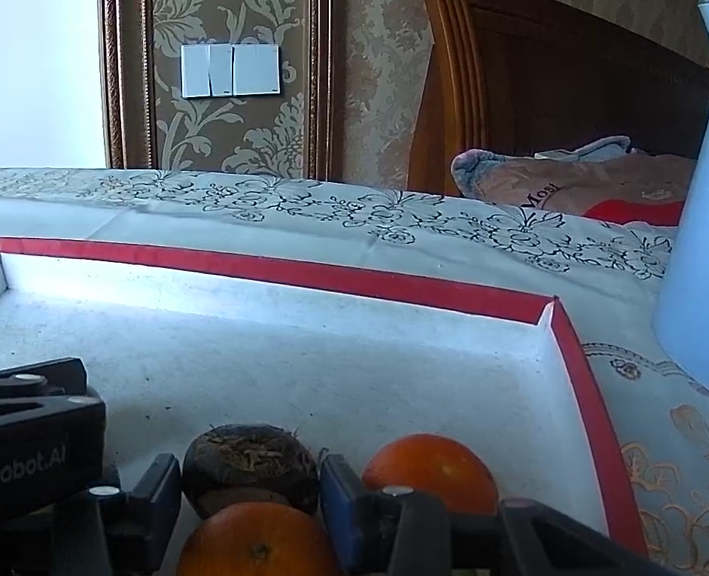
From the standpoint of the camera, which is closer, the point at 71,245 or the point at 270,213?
the point at 71,245

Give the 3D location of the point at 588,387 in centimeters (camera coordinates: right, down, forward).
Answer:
(9.2, 3.6, 20.2)

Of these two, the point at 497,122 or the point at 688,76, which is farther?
the point at 688,76

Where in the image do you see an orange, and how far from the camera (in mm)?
[258, 560], 113 mm

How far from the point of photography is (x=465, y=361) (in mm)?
263

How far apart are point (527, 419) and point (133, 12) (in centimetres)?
80.6

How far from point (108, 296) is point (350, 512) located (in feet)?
0.76

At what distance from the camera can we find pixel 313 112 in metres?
0.99

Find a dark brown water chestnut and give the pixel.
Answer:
(250,470)

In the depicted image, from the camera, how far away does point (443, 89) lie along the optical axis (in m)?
1.08

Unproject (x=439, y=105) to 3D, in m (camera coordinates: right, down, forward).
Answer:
(0.182, -0.370, 1.101)

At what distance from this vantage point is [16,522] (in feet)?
0.26

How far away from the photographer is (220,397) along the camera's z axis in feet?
0.73

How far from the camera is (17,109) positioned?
73.6 centimetres

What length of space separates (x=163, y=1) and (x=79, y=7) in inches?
5.23

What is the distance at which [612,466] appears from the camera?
6.47 inches

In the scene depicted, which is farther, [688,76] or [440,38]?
[688,76]

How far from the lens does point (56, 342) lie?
0.25 metres

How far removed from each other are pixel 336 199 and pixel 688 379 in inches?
13.40
